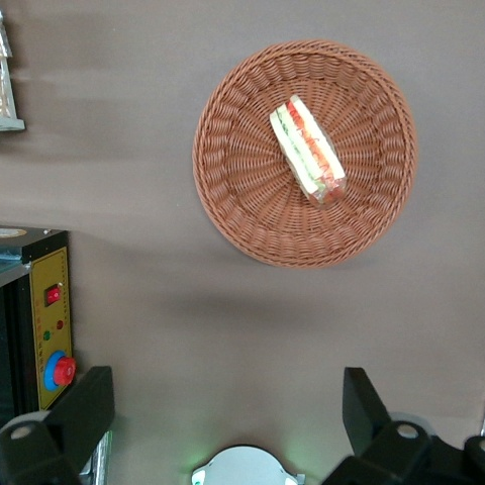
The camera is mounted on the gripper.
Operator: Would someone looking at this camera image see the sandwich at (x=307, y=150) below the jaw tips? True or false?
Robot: false
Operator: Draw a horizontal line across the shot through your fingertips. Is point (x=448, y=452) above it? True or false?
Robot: false
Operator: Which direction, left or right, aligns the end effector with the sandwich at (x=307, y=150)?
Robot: right
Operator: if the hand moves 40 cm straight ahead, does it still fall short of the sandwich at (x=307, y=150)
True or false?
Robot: false
